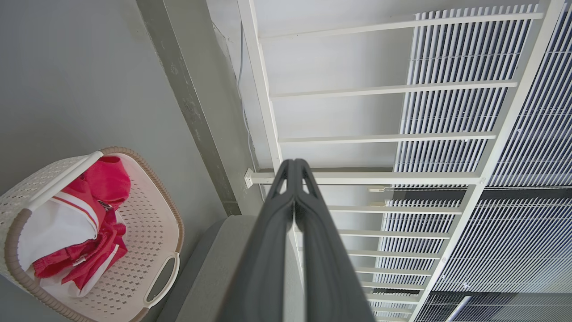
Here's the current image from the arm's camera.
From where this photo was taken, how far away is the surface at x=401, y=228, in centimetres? About 111.0 centimeters from the camera.
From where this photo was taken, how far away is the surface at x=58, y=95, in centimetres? About 37.5 centimeters from the camera.
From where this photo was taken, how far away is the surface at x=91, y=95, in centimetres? About 43.4 centimeters from the camera.
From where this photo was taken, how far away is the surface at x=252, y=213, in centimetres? About 110.4 centimeters from the camera.
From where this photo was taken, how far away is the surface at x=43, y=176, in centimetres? About 28.3 centimeters from the camera.
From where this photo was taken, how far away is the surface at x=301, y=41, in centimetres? About 88.8 centimeters from the camera.
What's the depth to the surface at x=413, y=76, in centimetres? The camera is 72.0 centimeters from the surface at x=413, y=76.
